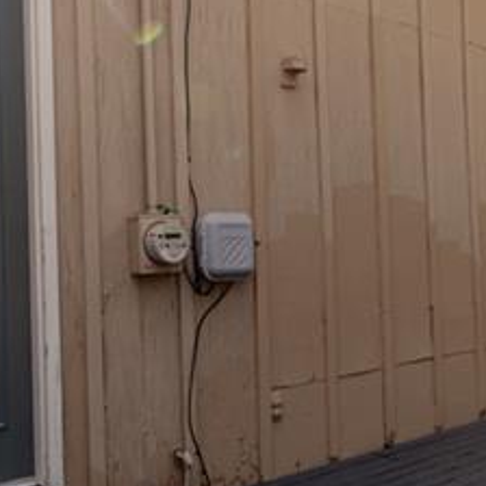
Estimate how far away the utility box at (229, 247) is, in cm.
308.8
